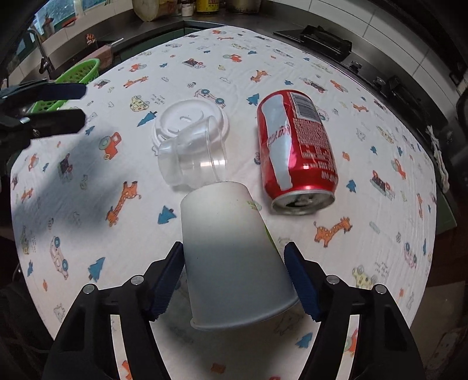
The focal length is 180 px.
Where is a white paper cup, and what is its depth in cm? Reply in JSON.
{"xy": [239, 284], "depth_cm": 8.1}
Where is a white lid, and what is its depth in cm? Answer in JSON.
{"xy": [182, 114], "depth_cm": 18.5}
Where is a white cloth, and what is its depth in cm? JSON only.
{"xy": [371, 150], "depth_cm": 21.7}
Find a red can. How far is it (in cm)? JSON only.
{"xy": [299, 176], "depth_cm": 11.7}
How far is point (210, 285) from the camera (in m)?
0.09
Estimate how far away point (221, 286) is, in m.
0.08
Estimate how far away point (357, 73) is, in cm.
39.2
